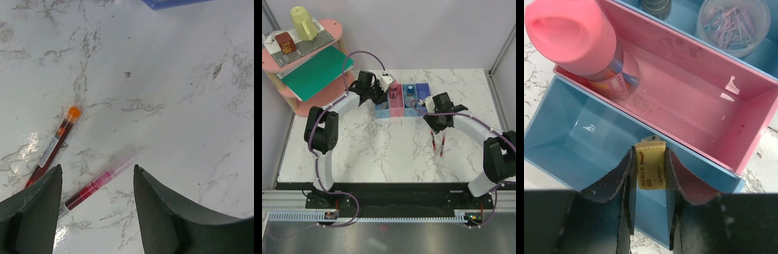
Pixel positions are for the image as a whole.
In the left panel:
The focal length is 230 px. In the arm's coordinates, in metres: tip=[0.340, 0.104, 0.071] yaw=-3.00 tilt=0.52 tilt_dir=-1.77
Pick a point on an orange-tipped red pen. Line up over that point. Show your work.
Orange-tipped red pen: pixel (55, 147)
Where the gripper would land: (85, 139)
Error right in the picture: about -0.026 m
Error up in the picture: about -0.001 m
Picture right, in the arm's axes = (cos(yaw), sin(yaw)) = (cos(-3.00), sin(-3.00)) = (-0.990, -0.141)
Picture up, in the arm's axes = (-sin(yaw), cos(yaw)) = (0.141, -0.990)
Move = error right * picture right + error up * picture up = -0.026 * (-0.990, -0.141) + (-0.001) * (0.141, -0.990) = (0.026, 0.005) m
Target = tip + move = (0.340, 0.104) + (0.026, 0.005) = (0.366, 0.109) m
Distance to move = sqrt(0.026^2 + 0.005^2) = 0.026 m
Lined up to begin with (within 0.02 m)? 0.026 >= 0.02, so no
